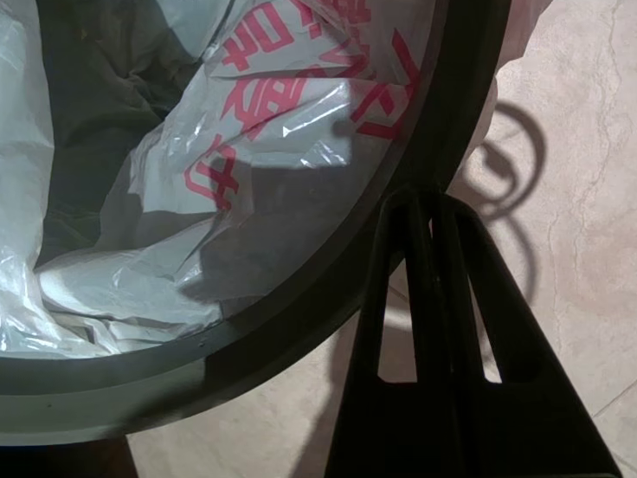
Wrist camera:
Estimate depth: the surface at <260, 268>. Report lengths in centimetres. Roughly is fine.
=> approx. 15 cm
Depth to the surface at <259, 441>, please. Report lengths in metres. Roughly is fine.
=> approx. 0.52 m
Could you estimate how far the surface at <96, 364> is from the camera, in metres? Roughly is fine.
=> approx. 0.18 m
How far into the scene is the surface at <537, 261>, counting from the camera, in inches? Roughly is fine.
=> approx. 16 in
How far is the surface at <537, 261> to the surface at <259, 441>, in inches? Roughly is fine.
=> approx. 12 in
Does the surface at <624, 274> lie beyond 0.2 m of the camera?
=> yes
